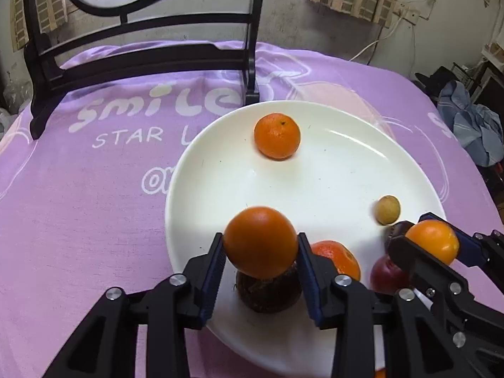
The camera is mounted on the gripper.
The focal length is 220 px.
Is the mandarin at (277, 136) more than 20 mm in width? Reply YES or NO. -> YES
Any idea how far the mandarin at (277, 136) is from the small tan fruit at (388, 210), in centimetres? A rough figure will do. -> 12 cm
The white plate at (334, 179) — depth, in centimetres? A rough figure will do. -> 20 cm
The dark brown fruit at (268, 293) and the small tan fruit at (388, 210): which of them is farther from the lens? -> the small tan fruit
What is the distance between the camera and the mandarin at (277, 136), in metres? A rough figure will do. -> 0.19 m
